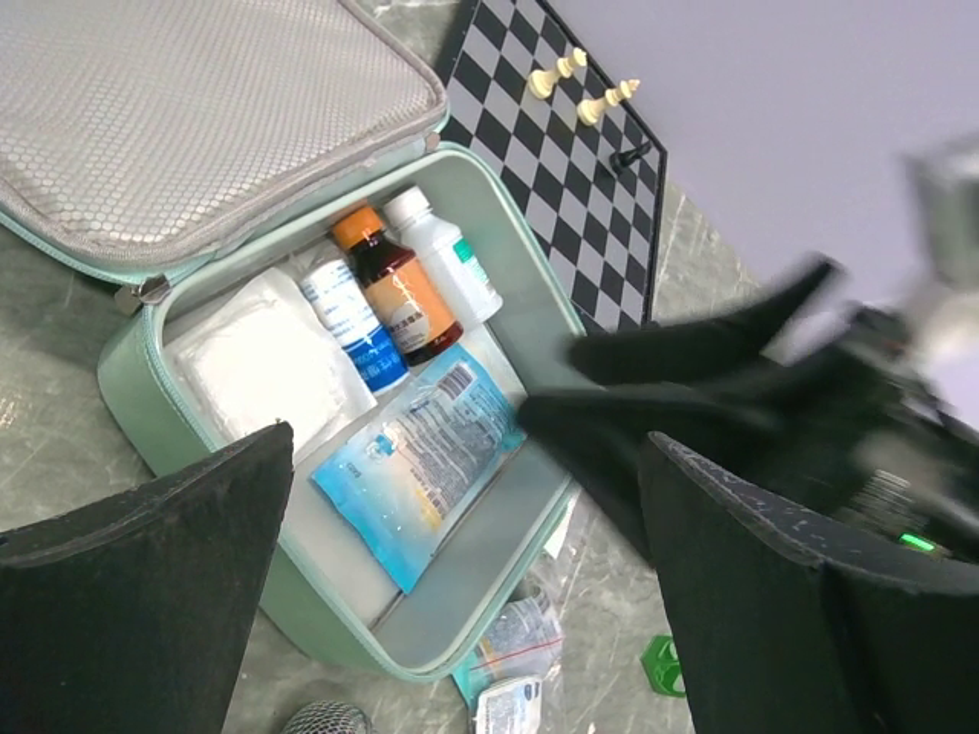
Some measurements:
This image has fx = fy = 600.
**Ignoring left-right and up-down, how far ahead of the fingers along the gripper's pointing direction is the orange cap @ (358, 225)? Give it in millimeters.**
approx. 216 millimeters

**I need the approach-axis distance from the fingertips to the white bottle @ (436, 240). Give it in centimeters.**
approx. 23.5 centimeters

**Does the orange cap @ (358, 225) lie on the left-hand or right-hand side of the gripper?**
left

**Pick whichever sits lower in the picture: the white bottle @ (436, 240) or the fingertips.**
the fingertips

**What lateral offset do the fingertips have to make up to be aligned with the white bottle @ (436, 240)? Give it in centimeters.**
left 3.1 centimeters

